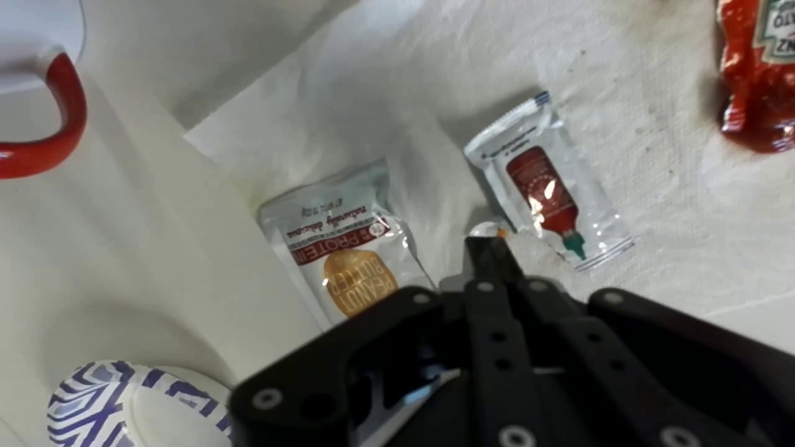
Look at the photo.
The breadth of the red ketchup packet at (545, 185) is about 36 mm.
From the viewpoint of this photo, the red ketchup packet at (545, 185) is 177 mm away.
